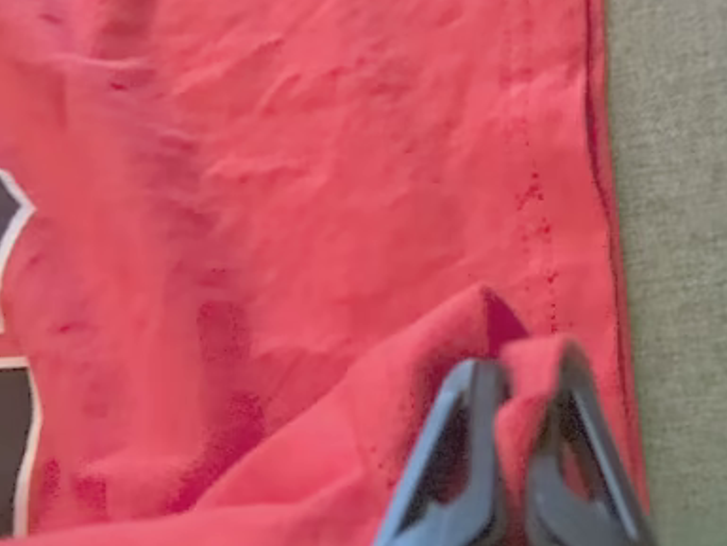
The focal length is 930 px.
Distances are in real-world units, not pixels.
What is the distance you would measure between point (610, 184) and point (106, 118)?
0.11 metres

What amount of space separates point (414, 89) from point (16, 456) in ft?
0.39

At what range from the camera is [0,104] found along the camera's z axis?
0.820ft

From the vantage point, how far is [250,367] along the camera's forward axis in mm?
197

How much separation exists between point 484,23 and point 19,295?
0.396ft

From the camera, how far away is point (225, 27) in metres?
0.23

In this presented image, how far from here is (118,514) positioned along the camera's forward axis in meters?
0.20

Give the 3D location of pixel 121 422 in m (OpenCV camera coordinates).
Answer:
(-0.050, 0.031, 0.203)

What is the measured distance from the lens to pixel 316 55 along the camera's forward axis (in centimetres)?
21.5

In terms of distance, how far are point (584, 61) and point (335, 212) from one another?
6.0 centimetres

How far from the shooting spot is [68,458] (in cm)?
20.9

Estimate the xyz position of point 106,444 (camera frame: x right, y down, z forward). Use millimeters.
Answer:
(-53, 36, 204)

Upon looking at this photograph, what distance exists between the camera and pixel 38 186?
0.765ft

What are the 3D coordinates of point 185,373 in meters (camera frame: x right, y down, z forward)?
(-0.036, 0.021, 0.197)

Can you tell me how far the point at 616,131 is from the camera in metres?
0.18

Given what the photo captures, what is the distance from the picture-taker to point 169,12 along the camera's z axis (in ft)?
0.79
